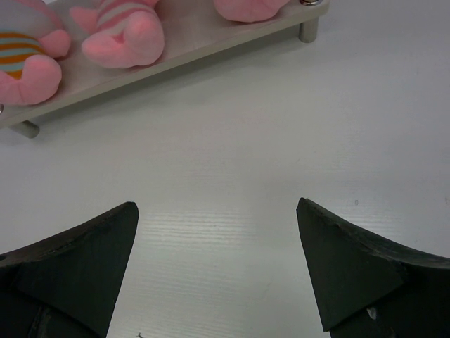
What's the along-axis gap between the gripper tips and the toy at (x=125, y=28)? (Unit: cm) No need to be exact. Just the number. 23
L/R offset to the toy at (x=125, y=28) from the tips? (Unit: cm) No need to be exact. left by 10
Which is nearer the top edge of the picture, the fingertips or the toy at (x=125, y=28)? the toy at (x=125, y=28)
